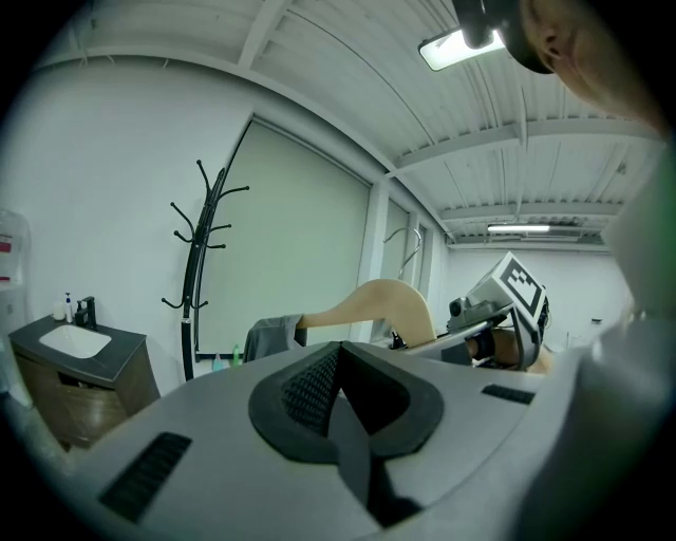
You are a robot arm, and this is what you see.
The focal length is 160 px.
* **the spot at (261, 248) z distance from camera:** 1.21 m
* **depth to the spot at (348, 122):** 1.24 m
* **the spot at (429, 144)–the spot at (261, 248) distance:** 2.05 m
